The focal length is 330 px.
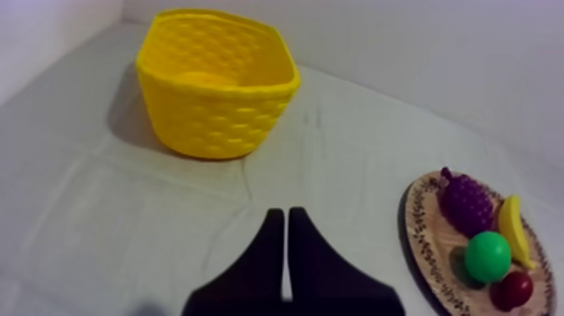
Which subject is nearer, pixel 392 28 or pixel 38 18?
pixel 38 18

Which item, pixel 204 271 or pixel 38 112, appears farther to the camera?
pixel 38 112

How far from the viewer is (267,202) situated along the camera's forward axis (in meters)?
0.393

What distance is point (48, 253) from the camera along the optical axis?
25.5 cm

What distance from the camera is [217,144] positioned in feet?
1.313

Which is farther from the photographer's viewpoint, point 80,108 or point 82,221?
point 80,108

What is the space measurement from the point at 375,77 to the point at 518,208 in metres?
0.432

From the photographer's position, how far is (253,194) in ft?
1.307

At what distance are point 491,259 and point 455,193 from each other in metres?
0.129

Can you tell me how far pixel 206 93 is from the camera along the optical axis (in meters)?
0.333

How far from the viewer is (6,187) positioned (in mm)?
288

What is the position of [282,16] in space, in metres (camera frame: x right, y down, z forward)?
(0.001, -0.318, 0.669)

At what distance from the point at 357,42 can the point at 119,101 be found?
50.7cm

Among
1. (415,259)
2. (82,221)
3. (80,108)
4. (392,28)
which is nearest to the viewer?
(82,221)

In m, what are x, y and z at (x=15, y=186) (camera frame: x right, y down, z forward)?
(-0.325, 0.031, 0.296)

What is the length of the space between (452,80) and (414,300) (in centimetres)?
57.8

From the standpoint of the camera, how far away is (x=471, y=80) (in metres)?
0.684

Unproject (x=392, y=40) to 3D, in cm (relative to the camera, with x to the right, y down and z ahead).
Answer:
(24.8, -26.9, 66.5)

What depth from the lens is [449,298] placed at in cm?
32.0

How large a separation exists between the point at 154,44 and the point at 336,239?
36.7 cm

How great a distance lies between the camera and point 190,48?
1.691 feet

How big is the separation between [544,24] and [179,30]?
2.719ft

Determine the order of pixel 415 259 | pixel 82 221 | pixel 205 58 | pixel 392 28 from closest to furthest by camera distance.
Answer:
pixel 82 221, pixel 415 259, pixel 205 58, pixel 392 28
